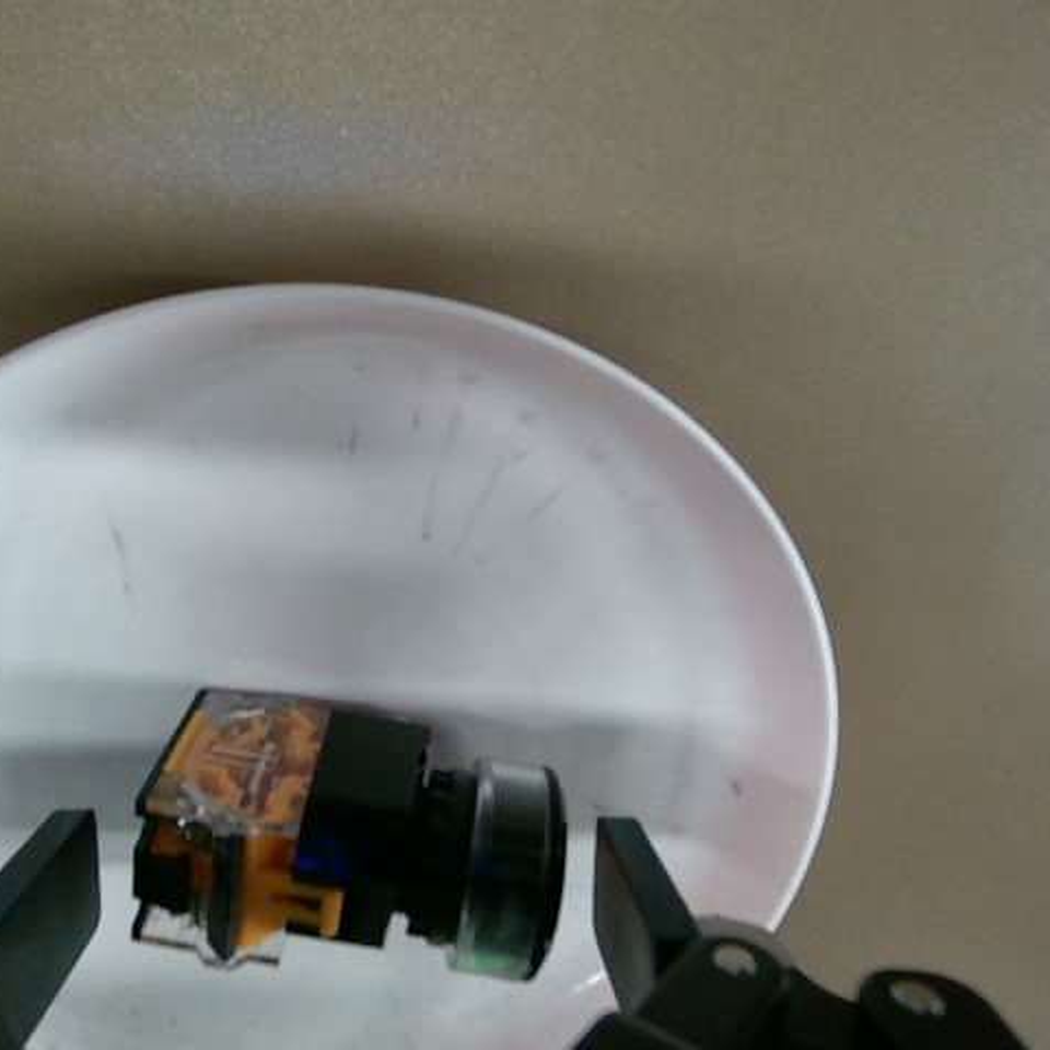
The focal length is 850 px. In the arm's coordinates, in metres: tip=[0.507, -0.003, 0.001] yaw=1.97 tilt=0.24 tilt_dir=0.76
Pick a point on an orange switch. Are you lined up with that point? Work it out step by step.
Orange switch: pixel (342, 832)
Where the gripper would land: (353, 816)
Error right in the picture ≈ -0.002 m
Error up in the picture ≈ 0.024 m
Picture right, in the arm's axes = (cos(yaw), sin(yaw)) = (cos(1.97), sin(1.97)) = (-0.389, 0.921)
Picture up, in the arm's axes = (-sin(yaw), cos(yaw)) = (-0.921, -0.389)
Move = error right × picture right + error up × picture up = -0.002 × (-0.389, 0.921) + 0.024 × (-0.921, -0.389) = (-0.021, -0.011) m
Goal = tip + move = (0.507, -0.003) + (-0.021, -0.011) = (0.486, -0.014) m
Length of the move = √((-0.021)² + (-0.011)²) = 0.024 m
Lined up (within 0.02 m)? 0.024 ≥ 0.02, so no
